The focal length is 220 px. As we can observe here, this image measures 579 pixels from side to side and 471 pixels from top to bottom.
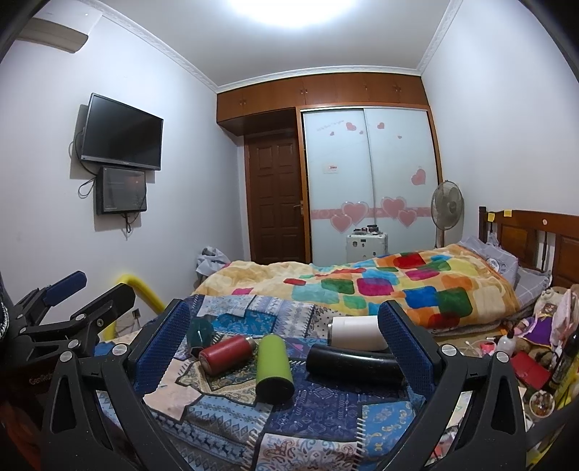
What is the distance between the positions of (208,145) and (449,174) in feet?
8.60

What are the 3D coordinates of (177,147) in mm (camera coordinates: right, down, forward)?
(-964, -852, 1761)

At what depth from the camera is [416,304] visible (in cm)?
73.6

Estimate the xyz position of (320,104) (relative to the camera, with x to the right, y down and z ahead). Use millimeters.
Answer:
(411, -1490, 2110)

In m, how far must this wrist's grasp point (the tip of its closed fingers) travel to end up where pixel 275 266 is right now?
1.12

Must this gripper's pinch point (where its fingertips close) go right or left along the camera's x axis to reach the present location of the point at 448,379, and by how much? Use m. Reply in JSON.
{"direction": "right", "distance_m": 0.053}

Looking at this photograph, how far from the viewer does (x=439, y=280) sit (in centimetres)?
82.8

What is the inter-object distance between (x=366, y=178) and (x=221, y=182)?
1.70 metres

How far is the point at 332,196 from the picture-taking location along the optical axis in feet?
7.49

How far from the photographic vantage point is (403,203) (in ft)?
6.81

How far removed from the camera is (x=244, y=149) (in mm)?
3048

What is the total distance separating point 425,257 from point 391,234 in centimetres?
111.4

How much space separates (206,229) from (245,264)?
1.27 metres

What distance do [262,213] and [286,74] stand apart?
1.91 meters

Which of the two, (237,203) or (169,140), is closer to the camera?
(169,140)

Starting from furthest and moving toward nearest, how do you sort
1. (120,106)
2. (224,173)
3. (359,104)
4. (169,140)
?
(224,173) > (359,104) > (169,140) > (120,106)

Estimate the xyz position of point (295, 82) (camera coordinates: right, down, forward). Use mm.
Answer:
(145, -1825, 2127)

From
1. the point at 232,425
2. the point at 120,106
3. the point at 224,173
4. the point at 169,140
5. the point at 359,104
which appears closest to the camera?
the point at 232,425

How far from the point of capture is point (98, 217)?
1.01 m

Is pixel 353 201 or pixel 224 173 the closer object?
pixel 353 201

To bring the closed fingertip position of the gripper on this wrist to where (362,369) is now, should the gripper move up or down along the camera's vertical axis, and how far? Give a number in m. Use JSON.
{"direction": "down", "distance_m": 0.186}

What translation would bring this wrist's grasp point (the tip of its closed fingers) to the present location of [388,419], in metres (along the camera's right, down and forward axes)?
(0.164, 0.241, 0.107)

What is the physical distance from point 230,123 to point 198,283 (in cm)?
196.4

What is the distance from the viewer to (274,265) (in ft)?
4.18

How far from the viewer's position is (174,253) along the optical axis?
1.75 meters

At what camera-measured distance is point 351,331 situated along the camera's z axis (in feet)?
1.41

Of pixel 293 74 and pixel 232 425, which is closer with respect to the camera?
pixel 232 425
